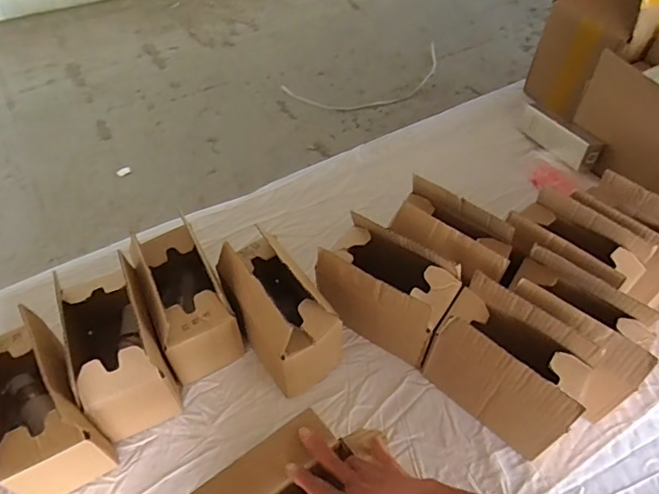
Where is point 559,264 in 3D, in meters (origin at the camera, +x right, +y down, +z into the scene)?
(0.313, 0.023, 0.661)

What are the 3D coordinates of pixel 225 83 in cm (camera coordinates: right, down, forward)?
(-54.0, -84.8, 251.7)

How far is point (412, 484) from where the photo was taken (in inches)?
16.81

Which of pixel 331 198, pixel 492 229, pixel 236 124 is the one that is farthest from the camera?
pixel 236 124

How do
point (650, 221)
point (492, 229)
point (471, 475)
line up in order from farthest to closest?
point (650, 221) > point (492, 229) > point (471, 475)

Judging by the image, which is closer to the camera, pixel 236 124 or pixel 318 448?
pixel 318 448

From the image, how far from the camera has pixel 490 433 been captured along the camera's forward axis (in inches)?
25.84

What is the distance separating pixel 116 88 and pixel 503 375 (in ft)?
8.383

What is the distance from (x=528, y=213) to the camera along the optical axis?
2.478 feet

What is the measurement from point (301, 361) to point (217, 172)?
1.605 metres

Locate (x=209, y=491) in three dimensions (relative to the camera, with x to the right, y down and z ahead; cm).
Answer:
(-12.3, 24.9, 49.5)

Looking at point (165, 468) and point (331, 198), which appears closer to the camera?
point (165, 468)

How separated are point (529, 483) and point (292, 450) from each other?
322 millimetres

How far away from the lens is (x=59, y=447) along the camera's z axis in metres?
0.534

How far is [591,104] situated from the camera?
964 millimetres

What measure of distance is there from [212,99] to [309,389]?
2085 mm

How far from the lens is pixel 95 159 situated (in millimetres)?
2113

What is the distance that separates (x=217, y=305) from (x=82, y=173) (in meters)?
1.720

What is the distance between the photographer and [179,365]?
643 mm

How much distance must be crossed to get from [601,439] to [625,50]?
0.759 m

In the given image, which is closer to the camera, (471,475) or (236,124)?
(471,475)

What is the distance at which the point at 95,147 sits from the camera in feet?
7.101

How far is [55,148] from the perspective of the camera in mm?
2139
